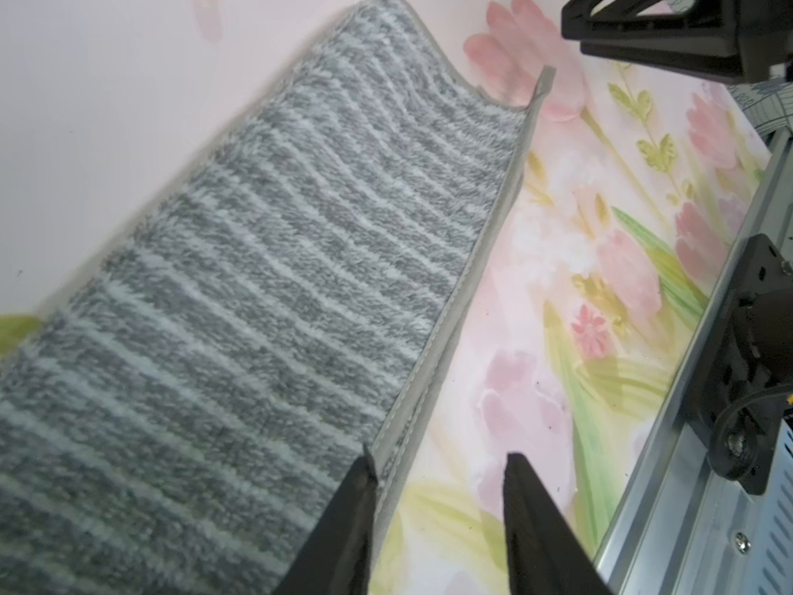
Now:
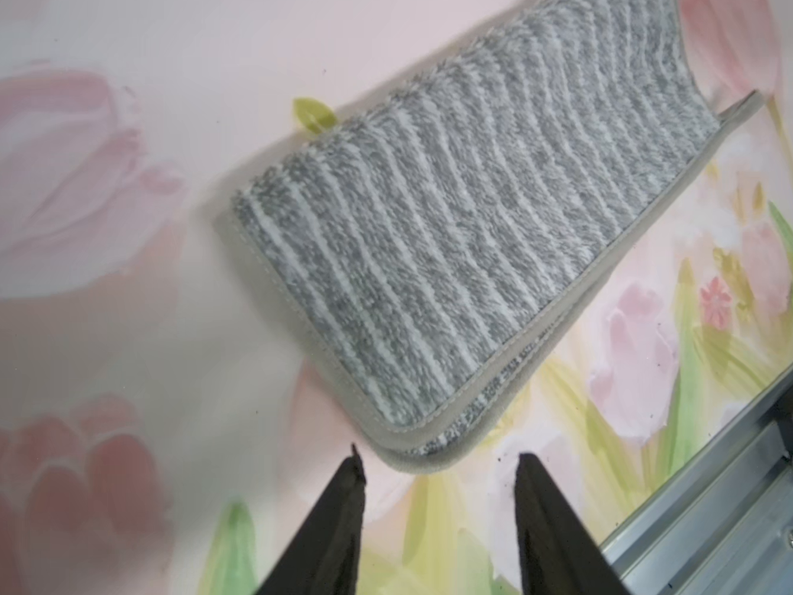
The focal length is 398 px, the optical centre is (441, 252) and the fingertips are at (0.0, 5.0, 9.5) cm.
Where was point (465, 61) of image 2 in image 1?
[193, 187]
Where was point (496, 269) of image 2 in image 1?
[317, 397]
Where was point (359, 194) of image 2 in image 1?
[78, 412]
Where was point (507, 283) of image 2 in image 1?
[335, 406]
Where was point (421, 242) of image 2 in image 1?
[203, 418]
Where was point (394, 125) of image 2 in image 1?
[105, 305]
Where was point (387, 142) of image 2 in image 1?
[100, 332]
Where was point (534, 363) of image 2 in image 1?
[399, 481]
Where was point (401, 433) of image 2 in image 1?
out of view
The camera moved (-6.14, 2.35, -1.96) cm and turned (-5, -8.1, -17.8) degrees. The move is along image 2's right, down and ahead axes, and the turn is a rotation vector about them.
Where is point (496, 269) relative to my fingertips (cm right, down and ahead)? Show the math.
In image 1: (317, 397)
Lens distortion: small
Without the rotation = (317, 397) rotated by (5, 8.1, 17.8) degrees = (347, 321)
Parallax in x = 347 - 496 = -149 px
Pixels from centre = 347 - 441 = -94 px
Depth = (focal length * move right - pixels from centre * move ahead) / parallax = (398 * (-6.14) - (-94) * (-1.96)) / (-149) = (-2443.72 - 184.24) / (-149) = -2627.96 / (-149) = 17.6 cm
Right of the camera = (x - centre x) * depth / focal length = (496 - 441) * 17.6 / 398 = 2.4 cm
Down from the camera = (y - centre y) * depth / focal length = (269 - 252) * 17.6 / 398 = 0.8 cm
Offset = (right, down, depth) - fingertips = (2.4, 0.8, 17.6) - (0.0, 5.0, 9.5) = (2.4, -4.2, 8.1) cm
Between the fingers? no
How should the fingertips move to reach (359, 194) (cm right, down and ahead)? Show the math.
In image 1: (78, 412)
Lens distortion: small
Without the rotation = (78, 412) rotated by (5, 8.1, 17.8) degrees = (153, 264)
Parallax in x = 153 - 359 = -206 px
Pixels from centre = 153 - 441 = -288 px
Depth = (focal length * move right - pixels from centre * move ahead) / parallax = (398 * (-6.14) - (-288) * (-1.96)) / (-206) = (-2443.72 - 564.48) / (-206) = -3008.2 / (-206) = 14.6 cm
Right of the camera = (x - centre x) * depth / focal length = (359 - 441) * 14.6 / 398 = -3.0 cm
Down from the camera = (y - centre y) * depth / focal length = (194 - 252) * 14.6 / 398 = -2.1 cm
Offset = (right, down, depth) - fingertips = (-3.0, -2.1, 14.6) - (0.0, 5.0, 9.5) = (-3.0, -7.1, 5.1) cm
Between the fingers? no
